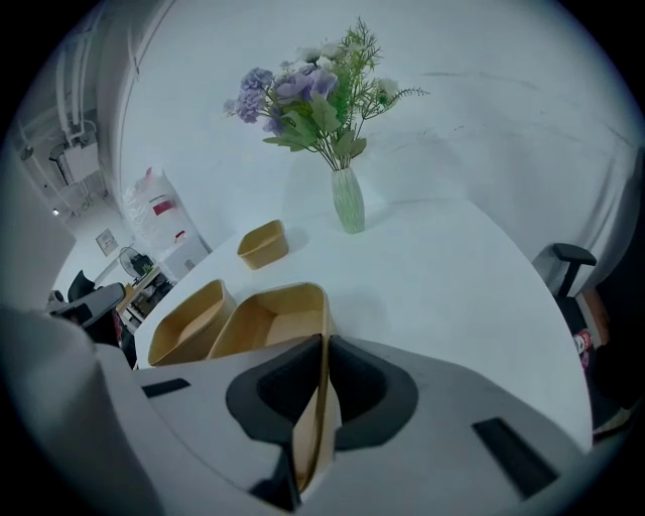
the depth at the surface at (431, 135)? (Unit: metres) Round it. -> 0.25 m
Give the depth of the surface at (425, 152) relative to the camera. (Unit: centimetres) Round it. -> 28 cm
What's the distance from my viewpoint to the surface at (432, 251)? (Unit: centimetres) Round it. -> 21 cm
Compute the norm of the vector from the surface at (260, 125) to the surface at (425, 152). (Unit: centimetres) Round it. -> 47 cm
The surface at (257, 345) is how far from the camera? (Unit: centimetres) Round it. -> 15 cm
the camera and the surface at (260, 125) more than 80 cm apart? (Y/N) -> N
